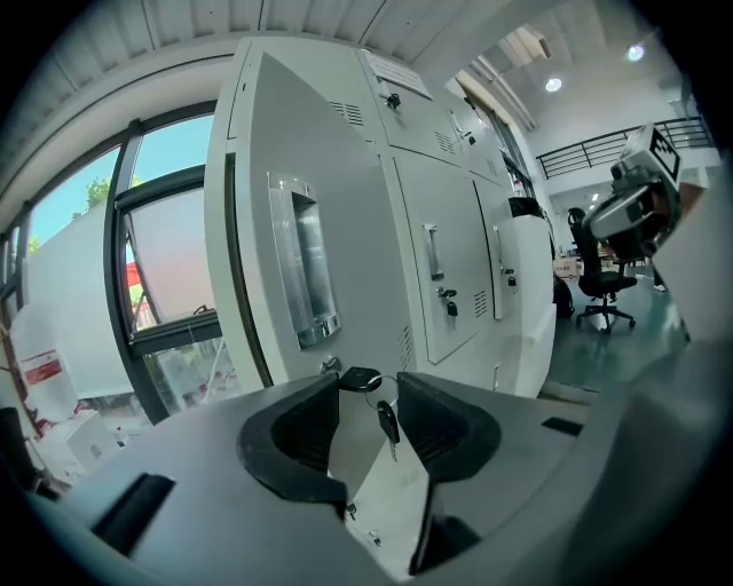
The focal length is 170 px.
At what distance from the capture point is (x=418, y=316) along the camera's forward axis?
320 millimetres

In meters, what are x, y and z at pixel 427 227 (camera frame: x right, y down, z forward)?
(0.121, -0.128, 0.324)

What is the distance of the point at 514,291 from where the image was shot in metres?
0.541

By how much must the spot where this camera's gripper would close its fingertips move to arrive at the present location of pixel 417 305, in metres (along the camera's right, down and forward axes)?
(0.087, -0.027, 0.208)

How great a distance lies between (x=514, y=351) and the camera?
1.865ft

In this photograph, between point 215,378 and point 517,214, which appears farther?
point 215,378

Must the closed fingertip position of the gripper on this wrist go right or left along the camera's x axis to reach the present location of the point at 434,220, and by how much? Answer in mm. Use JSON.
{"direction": "right", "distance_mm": 133}

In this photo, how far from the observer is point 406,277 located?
0.307m

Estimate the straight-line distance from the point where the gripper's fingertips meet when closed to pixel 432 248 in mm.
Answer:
284

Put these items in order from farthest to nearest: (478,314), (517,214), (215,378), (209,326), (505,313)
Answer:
(215,378) → (209,326) → (517,214) → (505,313) → (478,314)

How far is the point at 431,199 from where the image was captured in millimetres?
334

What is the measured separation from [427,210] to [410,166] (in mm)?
102

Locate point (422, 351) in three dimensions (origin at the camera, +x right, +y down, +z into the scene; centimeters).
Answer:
(11.0, 12.2, 32.7)

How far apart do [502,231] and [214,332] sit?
132.1 cm

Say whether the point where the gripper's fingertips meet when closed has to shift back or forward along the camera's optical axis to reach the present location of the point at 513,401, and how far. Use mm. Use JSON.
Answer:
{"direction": "back", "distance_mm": 64}

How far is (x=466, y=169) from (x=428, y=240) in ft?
1.078

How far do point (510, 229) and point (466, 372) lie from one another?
1.817ft

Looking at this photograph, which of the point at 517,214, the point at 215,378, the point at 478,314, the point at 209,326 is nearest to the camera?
the point at 478,314

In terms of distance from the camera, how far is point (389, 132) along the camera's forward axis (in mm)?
293

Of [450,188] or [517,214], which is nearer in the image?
[450,188]

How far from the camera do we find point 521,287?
594 mm

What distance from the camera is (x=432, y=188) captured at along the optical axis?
33.7 cm

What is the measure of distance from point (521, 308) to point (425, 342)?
23.66 inches

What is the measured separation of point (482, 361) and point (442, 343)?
0.226 meters

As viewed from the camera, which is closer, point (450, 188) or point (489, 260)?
point (450, 188)

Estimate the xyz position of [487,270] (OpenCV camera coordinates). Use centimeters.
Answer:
(34.6, -5.9, 44.0)

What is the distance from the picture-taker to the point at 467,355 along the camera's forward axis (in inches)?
15.64
